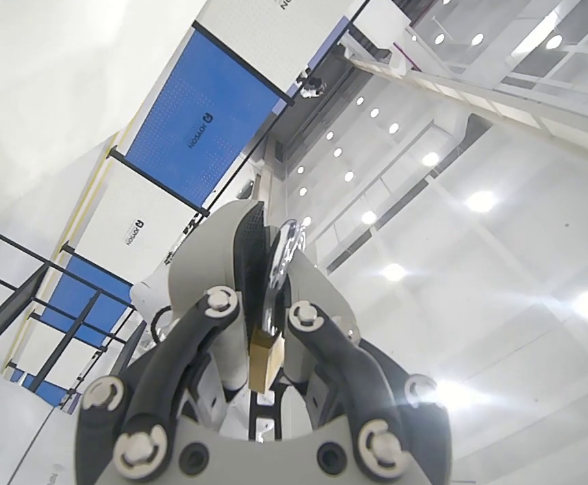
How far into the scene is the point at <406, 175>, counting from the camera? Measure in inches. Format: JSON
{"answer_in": 317.8}

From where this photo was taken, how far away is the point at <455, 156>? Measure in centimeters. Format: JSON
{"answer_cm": 780.6}

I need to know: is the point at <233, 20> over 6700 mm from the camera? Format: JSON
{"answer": false}

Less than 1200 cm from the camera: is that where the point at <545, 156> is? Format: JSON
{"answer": true}

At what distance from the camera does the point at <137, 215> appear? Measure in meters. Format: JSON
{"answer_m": 4.076}

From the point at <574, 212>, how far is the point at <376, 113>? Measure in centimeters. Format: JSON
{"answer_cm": 504.6}

